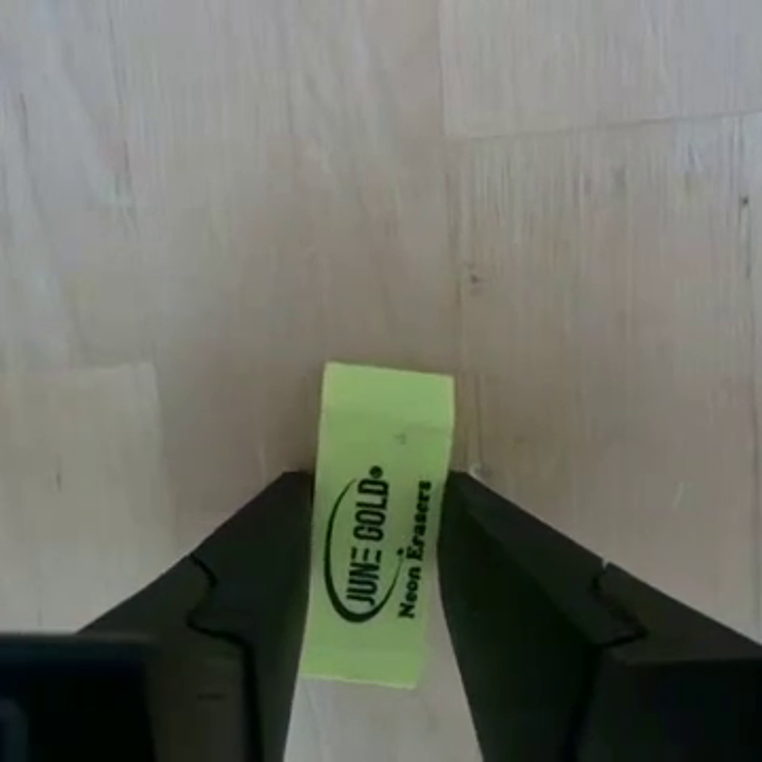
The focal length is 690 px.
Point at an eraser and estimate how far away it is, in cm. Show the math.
Position in the image: (386, 525)
Opposite edges: (360, 682), (392, 368)
Span in pixels = √((392 − 360)² + (682 − 368)²) = 316 px
Real span ≈ 4.7 cm
Distance = focal length × real span / span in pixels = 690 × 4.7 / 316 = 10.3 cm
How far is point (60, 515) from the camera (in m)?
0.105
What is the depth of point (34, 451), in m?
0.103
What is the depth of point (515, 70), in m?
0.092
